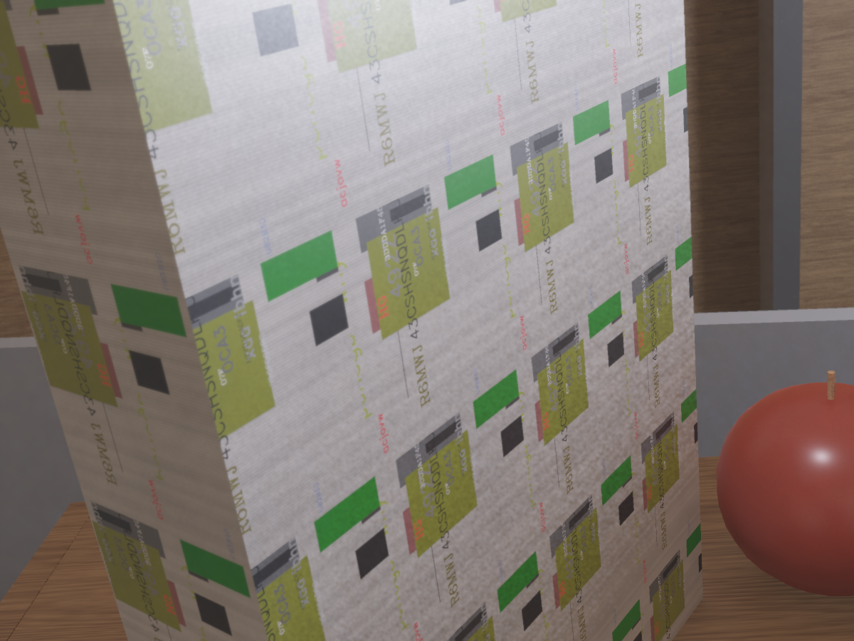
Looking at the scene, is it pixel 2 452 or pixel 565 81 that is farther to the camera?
pixel 2 452

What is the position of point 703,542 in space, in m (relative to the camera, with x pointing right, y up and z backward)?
(0.112, -0.090, -0.406)

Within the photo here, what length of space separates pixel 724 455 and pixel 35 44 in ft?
0.94

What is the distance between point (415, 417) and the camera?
0.720ft

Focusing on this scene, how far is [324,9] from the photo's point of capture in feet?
0.59

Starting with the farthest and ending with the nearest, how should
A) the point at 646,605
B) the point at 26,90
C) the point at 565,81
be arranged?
the point at 646,605 > the point at 565,81 > the point at 26,90

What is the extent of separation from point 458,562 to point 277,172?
0.11 metres

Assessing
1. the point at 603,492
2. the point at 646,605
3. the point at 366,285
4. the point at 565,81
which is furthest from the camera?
the point at 646,605

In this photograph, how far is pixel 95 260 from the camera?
0.18m

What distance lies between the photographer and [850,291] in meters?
2.69

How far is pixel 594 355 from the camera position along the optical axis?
0.28 m

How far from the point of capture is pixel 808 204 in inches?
102.39

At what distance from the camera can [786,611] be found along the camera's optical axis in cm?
36.3

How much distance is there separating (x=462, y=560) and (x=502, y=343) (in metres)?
0.05

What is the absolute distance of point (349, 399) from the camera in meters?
0.20

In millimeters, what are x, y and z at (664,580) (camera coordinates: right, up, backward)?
(81, -88, -343)

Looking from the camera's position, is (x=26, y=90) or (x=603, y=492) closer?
(x=26, y=90)

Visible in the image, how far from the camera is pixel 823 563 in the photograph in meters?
0.34

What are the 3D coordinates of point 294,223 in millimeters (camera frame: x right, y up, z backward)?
(-24, 17, -183)

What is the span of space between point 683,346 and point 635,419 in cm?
3.6

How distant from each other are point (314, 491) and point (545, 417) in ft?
0.28

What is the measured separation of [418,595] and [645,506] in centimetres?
11.6
